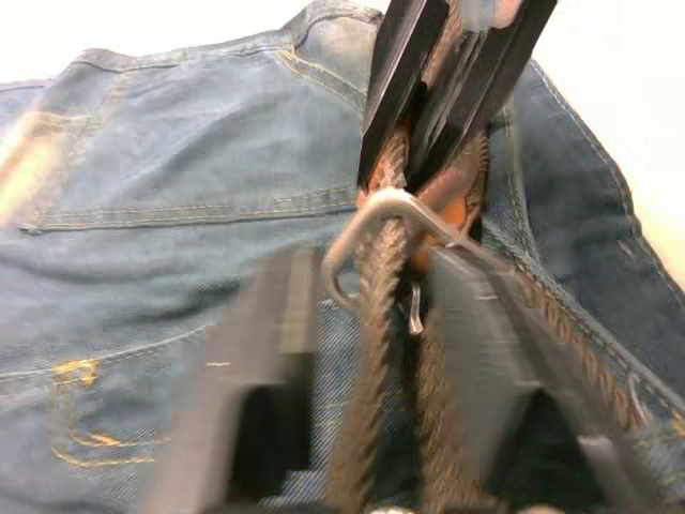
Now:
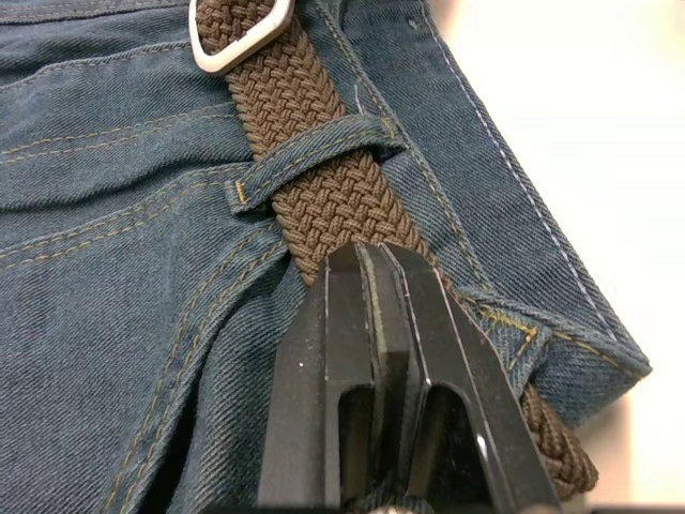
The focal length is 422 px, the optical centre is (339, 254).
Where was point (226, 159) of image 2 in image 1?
hidden
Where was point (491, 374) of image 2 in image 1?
on the gripper
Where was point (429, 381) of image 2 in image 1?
moved
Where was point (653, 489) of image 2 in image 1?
out of view
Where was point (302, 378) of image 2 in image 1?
moved
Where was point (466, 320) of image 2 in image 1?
on the gripper
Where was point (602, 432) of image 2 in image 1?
out of view
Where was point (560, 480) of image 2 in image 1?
on the gripper
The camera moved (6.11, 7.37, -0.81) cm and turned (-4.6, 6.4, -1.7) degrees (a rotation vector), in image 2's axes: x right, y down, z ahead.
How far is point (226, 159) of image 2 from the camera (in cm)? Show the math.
Match in image 1: hidden, so can't triangulate
Depth by eye ~ 13.6 cm
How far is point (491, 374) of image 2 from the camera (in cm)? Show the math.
Match in image 1: it moves with the camera, so can't triangulate
Depth by eye ~ 5.8 cm
